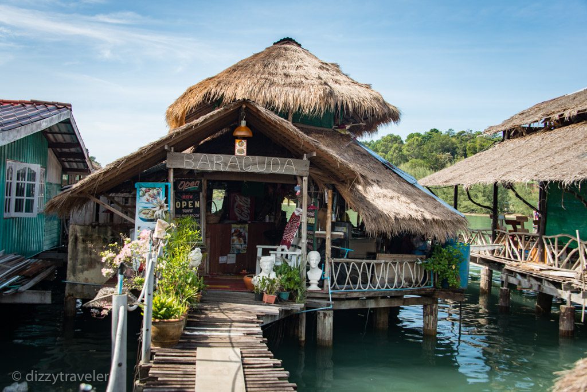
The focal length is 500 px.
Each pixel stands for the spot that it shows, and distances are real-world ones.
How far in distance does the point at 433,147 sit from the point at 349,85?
41180 mm

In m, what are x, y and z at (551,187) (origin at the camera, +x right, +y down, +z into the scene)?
(8.14, -0.25, 15.78)

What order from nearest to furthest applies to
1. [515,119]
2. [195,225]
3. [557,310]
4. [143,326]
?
1. [143,326]
2. [195,225]
3. [557,310]
4. [515,119]

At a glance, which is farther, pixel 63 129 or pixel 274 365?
pixel 63 129

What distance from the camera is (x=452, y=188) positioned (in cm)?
4528

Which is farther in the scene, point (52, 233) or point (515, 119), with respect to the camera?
point (515, 119)

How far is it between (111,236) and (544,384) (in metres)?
9.26

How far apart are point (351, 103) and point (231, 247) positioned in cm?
493

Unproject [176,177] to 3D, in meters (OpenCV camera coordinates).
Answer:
(-2.63, -0.43, 11.25)

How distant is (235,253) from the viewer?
41.6ft

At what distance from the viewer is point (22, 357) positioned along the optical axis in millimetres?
9445

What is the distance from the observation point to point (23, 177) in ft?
39.5

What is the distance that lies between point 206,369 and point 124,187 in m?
5.58

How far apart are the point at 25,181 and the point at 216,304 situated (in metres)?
6.57

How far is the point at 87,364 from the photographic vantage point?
30.6 ft

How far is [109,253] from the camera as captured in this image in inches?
347

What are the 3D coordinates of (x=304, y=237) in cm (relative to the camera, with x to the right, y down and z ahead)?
(22, 81, 980)

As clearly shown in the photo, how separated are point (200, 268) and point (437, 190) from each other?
3887 cm

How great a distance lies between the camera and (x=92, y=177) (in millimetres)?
9148

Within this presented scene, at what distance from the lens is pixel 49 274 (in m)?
11.1

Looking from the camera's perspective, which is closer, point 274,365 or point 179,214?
point 274,365

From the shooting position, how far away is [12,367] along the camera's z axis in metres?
8.89

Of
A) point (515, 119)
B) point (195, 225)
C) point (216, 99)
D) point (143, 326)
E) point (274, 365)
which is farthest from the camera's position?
point (515, 119)
